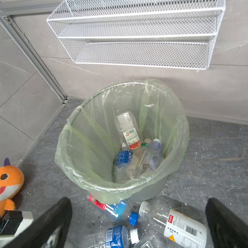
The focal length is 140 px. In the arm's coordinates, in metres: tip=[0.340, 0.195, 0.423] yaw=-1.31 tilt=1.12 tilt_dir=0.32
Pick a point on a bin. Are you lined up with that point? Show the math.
Bin: pixel (82, 150)
Going straight down, the gripper lands at: (159, 230)
Gap right in the image ≈ -0.167 m
Gap up in the image ≈ 0.141 m
Image right, in the arm's axes = (cos(yaw), sin(yaw)) = (cos(-1.31), sin(-1.31)) = (0.258, -0.966)
Image up, in the arm's axes = (-sin(yaw), cos(yaw)) = (0.966, 0.258)
Move = gap right × image right + gap up × image up = -0.167 × (0.258, -0.966) + 0.141 × (0.966, 0.258) = (0.093, 0.198) m
Goal = tip + move = (0.340, 0.195) + (0.093, 0.198) = (0.433, 0.393) m
Length of the move = √(0.093² + 0.198²) = 0.219 m
Lined up (within 0.02 m)? 0.219 ≥ 0.02, so no
